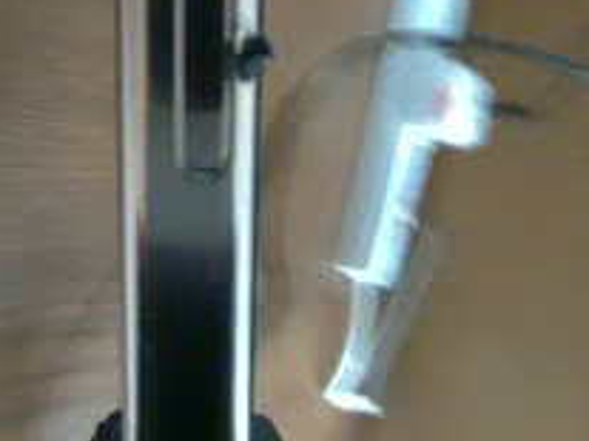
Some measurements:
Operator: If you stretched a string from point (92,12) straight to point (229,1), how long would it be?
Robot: ~17.7 centimeters
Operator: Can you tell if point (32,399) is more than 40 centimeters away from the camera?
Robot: no
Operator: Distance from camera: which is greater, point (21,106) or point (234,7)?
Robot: point (21,106)
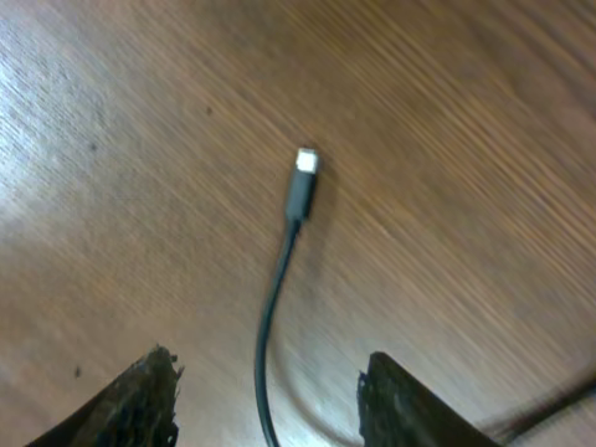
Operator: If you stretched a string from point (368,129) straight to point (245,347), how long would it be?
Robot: ~10.3 centimeters
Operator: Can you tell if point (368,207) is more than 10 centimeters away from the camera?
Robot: yes
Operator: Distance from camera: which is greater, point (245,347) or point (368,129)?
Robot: point (245,347)
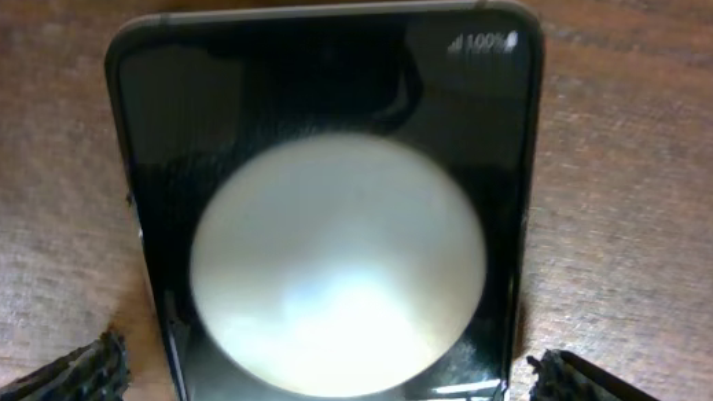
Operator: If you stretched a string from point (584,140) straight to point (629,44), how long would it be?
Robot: ~1.9 centimeters
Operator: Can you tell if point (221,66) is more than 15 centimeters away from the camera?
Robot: no
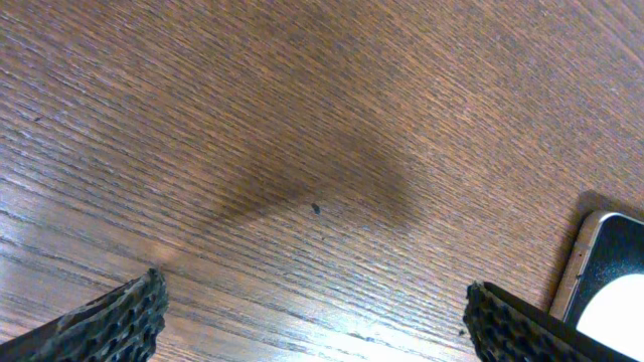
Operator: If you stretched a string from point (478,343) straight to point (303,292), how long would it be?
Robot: ~5.6 centimeters
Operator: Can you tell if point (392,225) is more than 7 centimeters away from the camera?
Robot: yes
